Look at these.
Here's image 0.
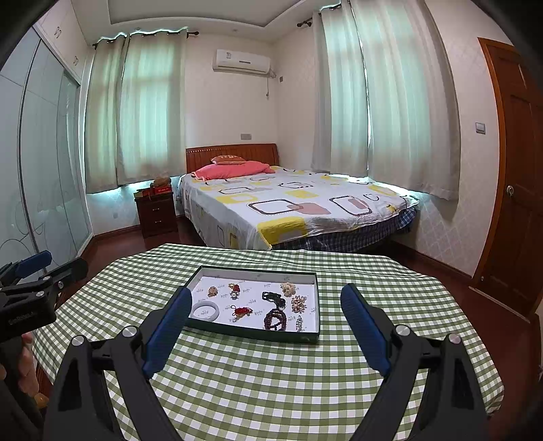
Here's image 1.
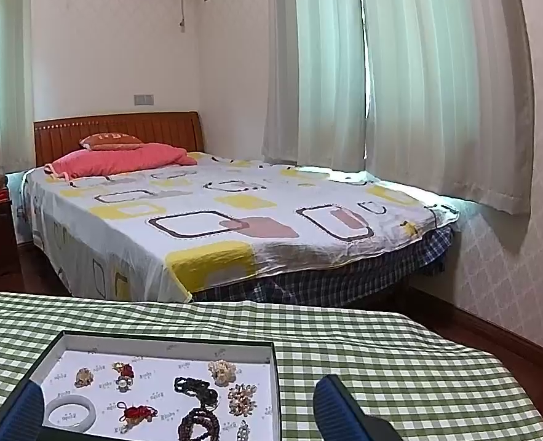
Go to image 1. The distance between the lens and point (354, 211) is 1.38 m.
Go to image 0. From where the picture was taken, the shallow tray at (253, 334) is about 0.37 m away.
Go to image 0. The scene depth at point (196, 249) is 0.82 m.
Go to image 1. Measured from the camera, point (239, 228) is 0.98 m away.
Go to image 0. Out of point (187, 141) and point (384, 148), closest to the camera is point (384, 148).
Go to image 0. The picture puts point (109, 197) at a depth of 2.06 m.
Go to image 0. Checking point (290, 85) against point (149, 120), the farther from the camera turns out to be point (290, 85).
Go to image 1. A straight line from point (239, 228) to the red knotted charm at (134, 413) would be 0.63 m long.
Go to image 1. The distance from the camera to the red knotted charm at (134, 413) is 0.38 m.
